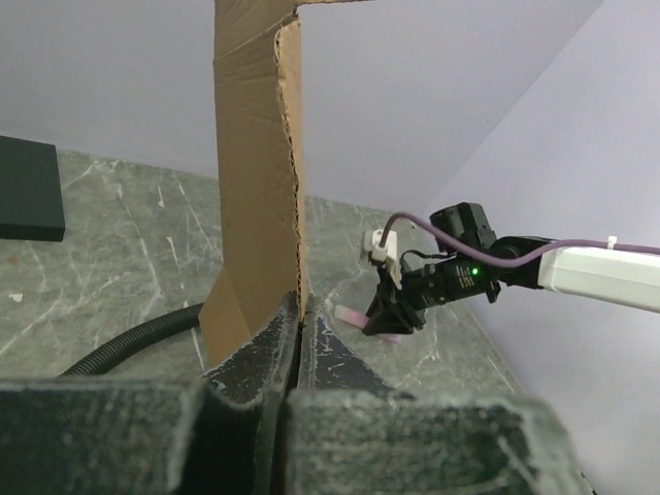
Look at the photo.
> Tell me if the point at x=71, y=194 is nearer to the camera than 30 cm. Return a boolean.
false
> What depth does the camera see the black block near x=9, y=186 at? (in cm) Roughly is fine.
51 cm
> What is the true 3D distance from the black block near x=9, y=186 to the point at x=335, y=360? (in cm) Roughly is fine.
57 cm
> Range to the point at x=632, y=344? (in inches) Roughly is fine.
29 in
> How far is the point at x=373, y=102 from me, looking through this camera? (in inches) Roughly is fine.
32 in
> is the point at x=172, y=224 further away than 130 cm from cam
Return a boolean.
false
